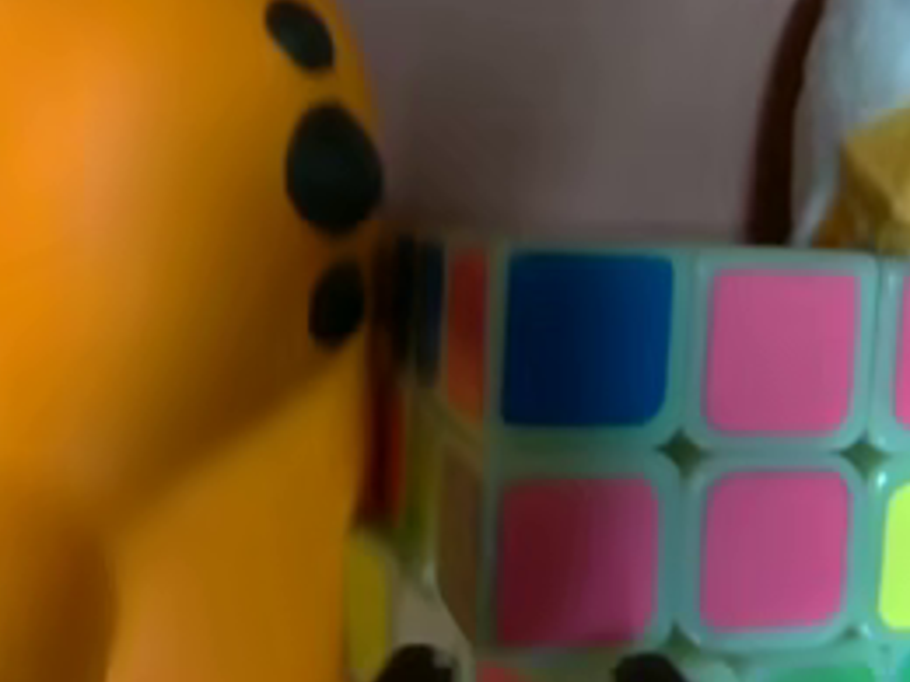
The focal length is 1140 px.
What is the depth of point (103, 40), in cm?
11.0
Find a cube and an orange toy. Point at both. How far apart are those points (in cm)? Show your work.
Cube: pixel (778, 540), depth ≈ 10.6 cm
Orange toy: pixel (85, 173), depth ≈ 11.0 cm
Difference in the image plane ≈ 7.5 cm
Depth difference = 11.0 − 10.6 = 0.4 cm
Total distance = √(difference in the image plane² + depth difference²) = √(7.5² + 0.4²) = 7.5 cm
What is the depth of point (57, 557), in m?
0.11
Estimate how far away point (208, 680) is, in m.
0.12
